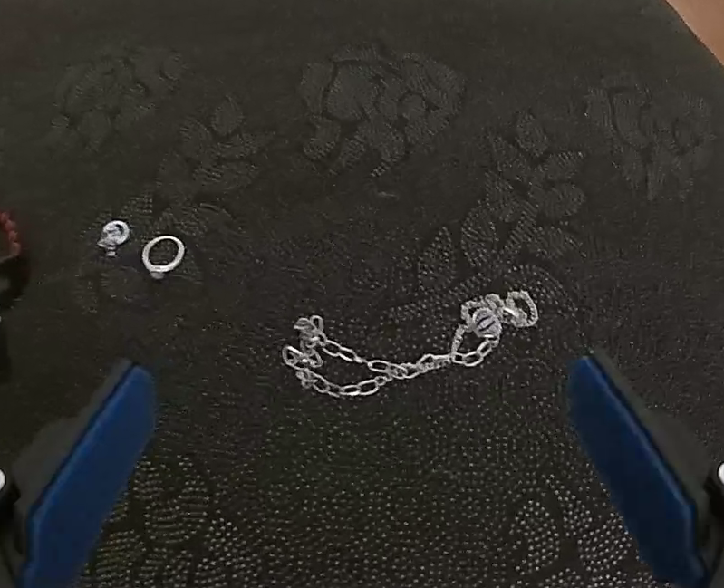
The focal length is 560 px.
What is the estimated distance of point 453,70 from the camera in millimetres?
300

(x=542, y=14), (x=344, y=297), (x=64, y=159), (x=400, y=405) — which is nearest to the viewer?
(x=400, y=405)

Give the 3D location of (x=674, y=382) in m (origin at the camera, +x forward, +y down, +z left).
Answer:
(0.215, 0.043, -0.136)

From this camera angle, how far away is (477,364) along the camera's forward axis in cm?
22.2

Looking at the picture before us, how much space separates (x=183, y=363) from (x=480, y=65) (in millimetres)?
233

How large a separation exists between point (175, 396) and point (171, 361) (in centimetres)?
1.5

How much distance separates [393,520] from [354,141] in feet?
0.593

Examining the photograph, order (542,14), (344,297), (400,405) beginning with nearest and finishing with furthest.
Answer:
(400,405), (344,297), (542,14)

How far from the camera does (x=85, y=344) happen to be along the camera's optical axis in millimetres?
224

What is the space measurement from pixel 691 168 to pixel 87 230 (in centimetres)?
32.5

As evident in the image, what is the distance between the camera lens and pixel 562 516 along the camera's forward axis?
0.632ft

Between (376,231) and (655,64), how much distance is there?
23.1cm

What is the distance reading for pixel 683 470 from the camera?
75 millimetres

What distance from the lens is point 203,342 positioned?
226 mm

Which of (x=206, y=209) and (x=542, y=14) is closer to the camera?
(x=206, y=209)

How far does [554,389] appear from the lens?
21.6cm

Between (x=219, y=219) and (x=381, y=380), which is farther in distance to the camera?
(x=219, y=219)

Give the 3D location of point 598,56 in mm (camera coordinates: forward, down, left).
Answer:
(311, -149, -154)

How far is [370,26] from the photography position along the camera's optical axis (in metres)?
0.319

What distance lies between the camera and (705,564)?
0.196ft

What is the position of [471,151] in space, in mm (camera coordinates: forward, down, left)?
(272, -71, -56)

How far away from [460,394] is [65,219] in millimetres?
207

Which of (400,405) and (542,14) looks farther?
(542,14)
